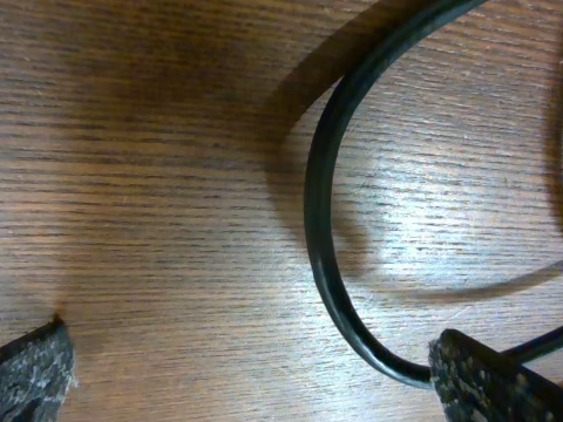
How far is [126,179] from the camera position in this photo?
0.078m

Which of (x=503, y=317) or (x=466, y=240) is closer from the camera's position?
(x=466, y=240)

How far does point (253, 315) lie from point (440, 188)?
0.197 ft

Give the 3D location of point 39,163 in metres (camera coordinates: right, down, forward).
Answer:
(-0.048, -0.009, 0.072)

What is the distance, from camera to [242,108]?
0.077m

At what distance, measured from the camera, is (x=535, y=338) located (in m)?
0.143

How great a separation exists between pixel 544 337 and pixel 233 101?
0.141 metres

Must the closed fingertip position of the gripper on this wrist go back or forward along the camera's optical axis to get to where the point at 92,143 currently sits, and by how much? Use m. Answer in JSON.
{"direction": "back", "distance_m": 0.022}

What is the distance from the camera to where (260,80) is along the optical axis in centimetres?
7.5

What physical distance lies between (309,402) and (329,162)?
9.2 cm

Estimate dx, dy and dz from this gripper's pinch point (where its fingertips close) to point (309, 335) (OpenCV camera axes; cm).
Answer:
(1.5, 0.4, 2.1)

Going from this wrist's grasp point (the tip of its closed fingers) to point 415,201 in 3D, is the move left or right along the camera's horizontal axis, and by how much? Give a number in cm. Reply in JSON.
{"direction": "right", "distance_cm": 4.1}

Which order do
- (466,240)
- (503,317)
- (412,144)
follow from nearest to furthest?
(412,144), (466,240), (503,317)

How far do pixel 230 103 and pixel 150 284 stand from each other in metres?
0.048

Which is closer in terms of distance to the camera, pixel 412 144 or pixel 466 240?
pixel 412 144

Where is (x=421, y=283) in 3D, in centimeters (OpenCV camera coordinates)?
(4.2, 2.2, 11.6)

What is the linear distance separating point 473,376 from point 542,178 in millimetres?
59

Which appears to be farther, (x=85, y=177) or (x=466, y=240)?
(x=466, y=240)

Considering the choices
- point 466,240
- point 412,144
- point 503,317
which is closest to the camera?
point 412,144

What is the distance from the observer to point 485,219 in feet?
0.360

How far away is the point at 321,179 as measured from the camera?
8.5 cm

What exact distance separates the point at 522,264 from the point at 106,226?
123mm

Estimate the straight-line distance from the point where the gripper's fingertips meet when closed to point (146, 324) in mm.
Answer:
30

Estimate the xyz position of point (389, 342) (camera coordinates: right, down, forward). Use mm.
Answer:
(35, 43, 127)

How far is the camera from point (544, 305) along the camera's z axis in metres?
0.138

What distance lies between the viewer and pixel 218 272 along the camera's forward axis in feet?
0.314

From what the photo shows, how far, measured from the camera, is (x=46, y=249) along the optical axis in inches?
3.18
